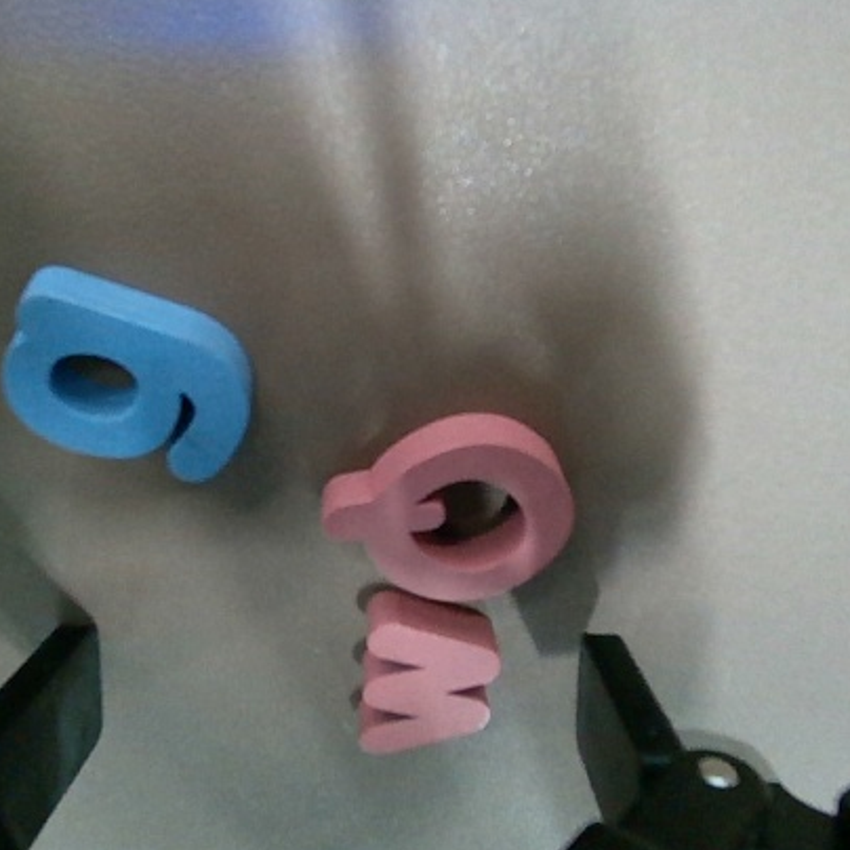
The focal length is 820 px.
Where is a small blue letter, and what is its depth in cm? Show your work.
Position in the image: (116, 371)
Opposite edges: (13, 341), (248, 415)
Size in pixels = √((248 - 13)² + (415 - 341)²) = 246 px
Real size ≈ 3.2 cm
Depth = focal length · real size / size in pixels = 820 · 3.2 / 246 = 10.7 cm
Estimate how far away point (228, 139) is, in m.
0.100
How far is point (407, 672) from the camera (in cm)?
14.3
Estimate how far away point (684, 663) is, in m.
0.158
